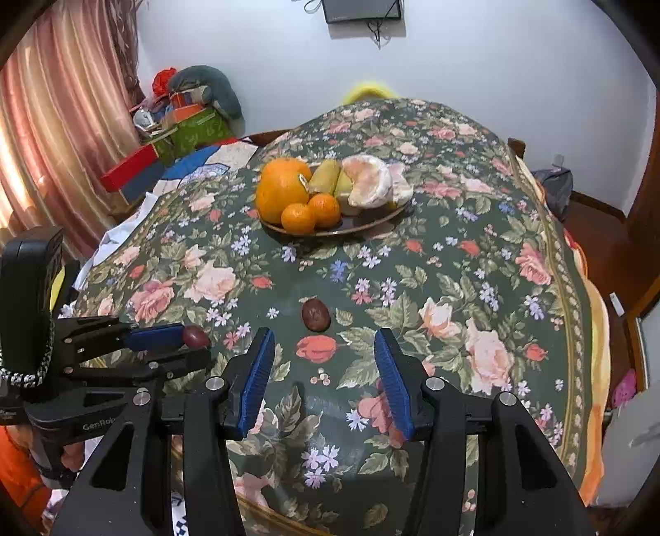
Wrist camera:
Prompt: How much distance separates the camera from the point at (351, 140)?
Response: 46.8 cm.

Prompt: Give me the range from the camera to the point at (269, 281).
Response: 23.7 cm.

Prompt: Does the point at (197, 225) fall at a range of less than 73 cm from the camera? Return a boolean.
Response: True

